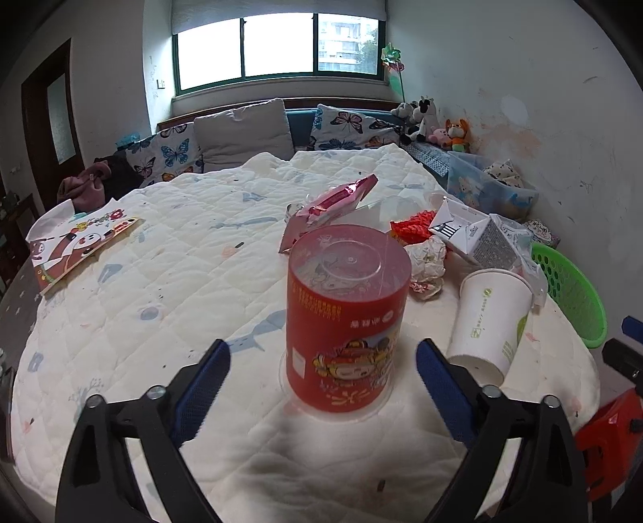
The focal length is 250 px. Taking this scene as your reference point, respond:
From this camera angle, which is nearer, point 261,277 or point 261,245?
point 261,277

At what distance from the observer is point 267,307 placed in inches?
9.17

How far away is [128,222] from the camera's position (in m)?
0.37

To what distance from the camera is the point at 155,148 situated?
1.20m

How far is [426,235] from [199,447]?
10.79 inches

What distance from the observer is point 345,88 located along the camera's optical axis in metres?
1.82

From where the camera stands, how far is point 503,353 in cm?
13.0

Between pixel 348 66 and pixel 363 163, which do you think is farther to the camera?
pixel 348 66

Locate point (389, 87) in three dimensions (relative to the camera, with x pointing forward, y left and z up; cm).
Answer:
(184.8, -67.3, 181.6)

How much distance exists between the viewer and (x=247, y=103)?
1.65 meters

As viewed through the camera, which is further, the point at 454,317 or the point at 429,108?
the point at 429,108

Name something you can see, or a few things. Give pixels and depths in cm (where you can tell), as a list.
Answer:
- upright red canister [345, 322]: 9.7 cm
- window [281, 44]
- quilted table [160, 281]: 26.0 cm

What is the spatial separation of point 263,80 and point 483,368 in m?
2.44

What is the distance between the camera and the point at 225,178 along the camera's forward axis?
1.605 feet

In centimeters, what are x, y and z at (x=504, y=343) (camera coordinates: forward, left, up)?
(13.3, -12.9, -4.9)

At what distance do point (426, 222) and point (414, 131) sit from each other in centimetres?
157.6

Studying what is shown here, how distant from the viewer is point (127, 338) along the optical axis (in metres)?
0.20

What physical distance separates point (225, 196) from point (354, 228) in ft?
1.21
